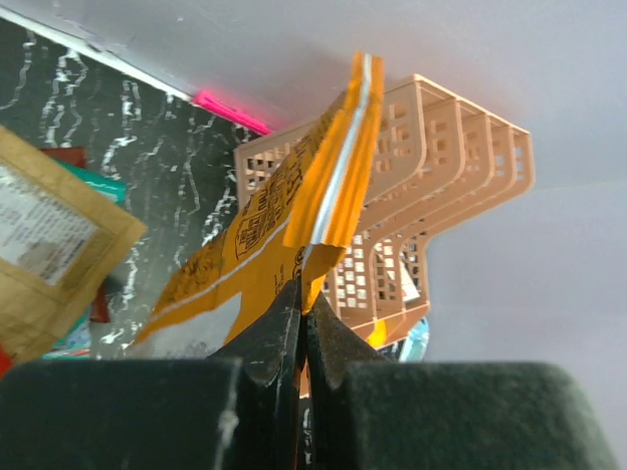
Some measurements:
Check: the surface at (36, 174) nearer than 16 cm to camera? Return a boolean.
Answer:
False
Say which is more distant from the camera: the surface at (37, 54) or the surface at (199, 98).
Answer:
The surface at (199, 98) is further away.
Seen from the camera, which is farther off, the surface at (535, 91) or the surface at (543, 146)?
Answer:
Looks like the surface at (543, 146).
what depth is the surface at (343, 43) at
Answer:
41.2 cm, roughly.
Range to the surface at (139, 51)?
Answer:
Roughly 42.8 cm from the viewpoint.
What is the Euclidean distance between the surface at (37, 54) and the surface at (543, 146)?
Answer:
Around 67.6 cm, point to point.
